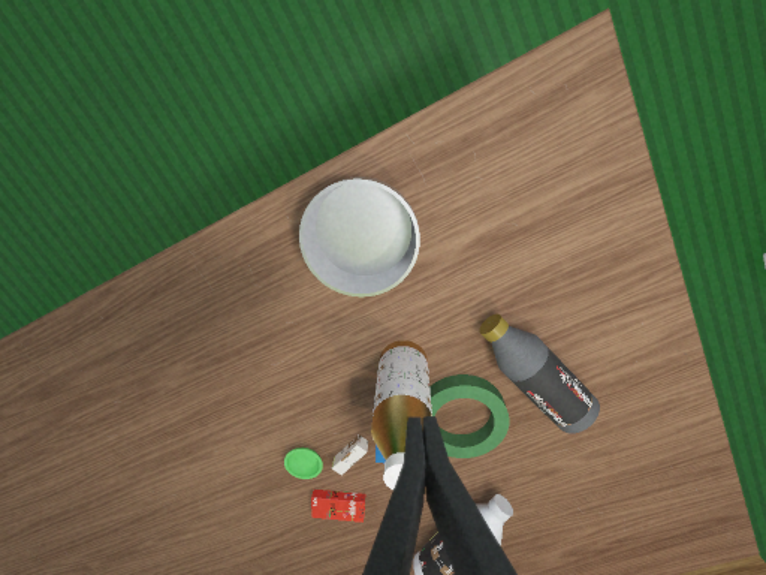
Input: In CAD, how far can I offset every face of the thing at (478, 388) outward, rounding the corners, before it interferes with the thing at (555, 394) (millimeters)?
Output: approx. 28 millimeters
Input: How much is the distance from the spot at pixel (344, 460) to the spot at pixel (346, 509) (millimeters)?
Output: approx. 97 millimeters
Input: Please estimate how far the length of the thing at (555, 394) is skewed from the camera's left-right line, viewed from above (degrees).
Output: approx. 45 deg
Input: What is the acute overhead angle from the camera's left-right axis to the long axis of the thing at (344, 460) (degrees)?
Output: approx. 50 deg
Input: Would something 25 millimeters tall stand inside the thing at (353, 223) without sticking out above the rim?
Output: yep
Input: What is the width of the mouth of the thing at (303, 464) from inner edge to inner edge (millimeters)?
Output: approx. 46 millimeters
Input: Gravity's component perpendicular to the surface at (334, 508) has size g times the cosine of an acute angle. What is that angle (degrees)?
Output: approx. 1 deg
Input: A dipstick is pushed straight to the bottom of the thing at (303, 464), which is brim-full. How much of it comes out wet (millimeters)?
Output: approx. 10 millimeters
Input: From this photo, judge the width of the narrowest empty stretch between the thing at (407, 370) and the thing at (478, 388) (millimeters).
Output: approx. 19 millimeters
